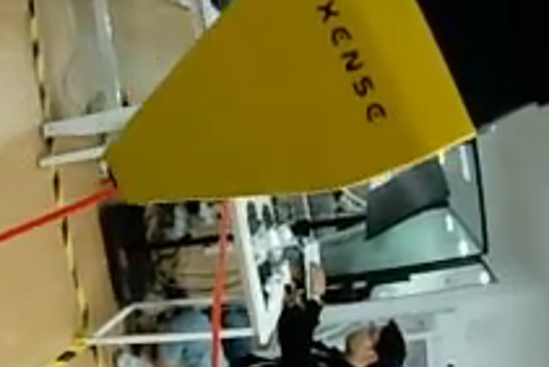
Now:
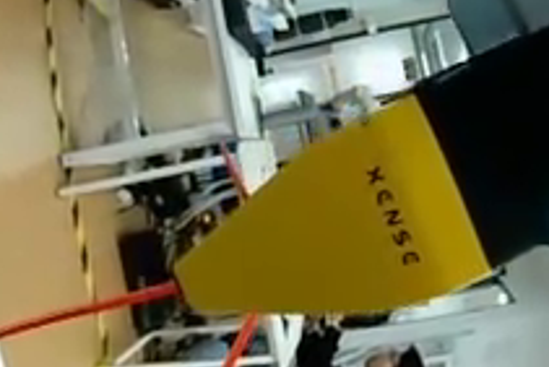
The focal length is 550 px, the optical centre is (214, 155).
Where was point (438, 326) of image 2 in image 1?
[419, 303]
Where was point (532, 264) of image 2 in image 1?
[514, 243]
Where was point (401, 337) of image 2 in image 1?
[382, 312]
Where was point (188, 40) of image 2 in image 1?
[172, 13]
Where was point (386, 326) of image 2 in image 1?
[367, 302]
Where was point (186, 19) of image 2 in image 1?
out of view
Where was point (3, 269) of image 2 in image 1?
out of view
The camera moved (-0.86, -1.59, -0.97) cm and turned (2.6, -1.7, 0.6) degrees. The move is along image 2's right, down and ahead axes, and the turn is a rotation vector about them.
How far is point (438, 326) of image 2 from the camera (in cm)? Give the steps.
Same point in image 1: (419, 303)
Lens distortion: too large to triangulate
Depth by eye ≈ 434.8 cm
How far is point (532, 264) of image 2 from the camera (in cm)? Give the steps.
Same point in image 1: (514, 243)
Lens distortion: too large to triangulate
Depth by eye ≈ 470.7 cm
